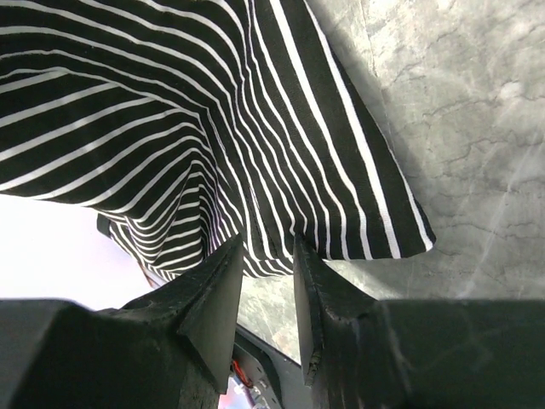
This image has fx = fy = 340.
point (111, 368) observed depth:
1.7 in
point (230, 114) camera depth:
6.0 in
distance between point (290, 47) and point (82, 63):
3.4 in
